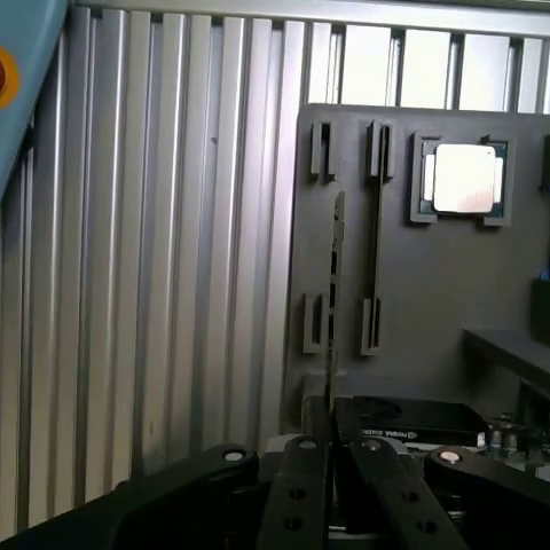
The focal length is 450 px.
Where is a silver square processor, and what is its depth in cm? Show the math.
Location: (464, 182)
Endpoints: (466, 144), (466, 212)
Span in the image = 212 - 144 = 68 px
Real span ≈ 4.2 cm
Depth = focal length × real span / span in the image = 450 × 4.2 / 68 = 27.8 cm
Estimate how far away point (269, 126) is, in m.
0.301
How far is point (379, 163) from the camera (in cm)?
27.4
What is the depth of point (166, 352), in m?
0.309
